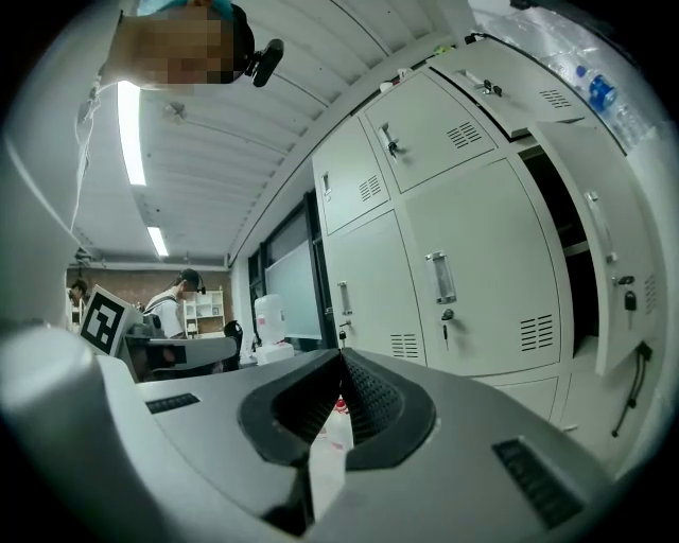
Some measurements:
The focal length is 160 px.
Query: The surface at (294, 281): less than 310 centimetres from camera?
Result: Yep.
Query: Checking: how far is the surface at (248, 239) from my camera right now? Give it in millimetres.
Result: I'd say 2818 millimetres.
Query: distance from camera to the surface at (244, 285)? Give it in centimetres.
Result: Roughly 344.5 centimetres from the viewpoint.
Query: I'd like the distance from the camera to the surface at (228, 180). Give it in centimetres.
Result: About 168.8 centimetres.
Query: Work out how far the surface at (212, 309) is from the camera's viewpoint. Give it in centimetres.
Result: The surface at (212, 309) sits about 342.4 centimetres away.
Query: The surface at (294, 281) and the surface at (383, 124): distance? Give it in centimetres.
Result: That's roughly 204.1 centimetres.
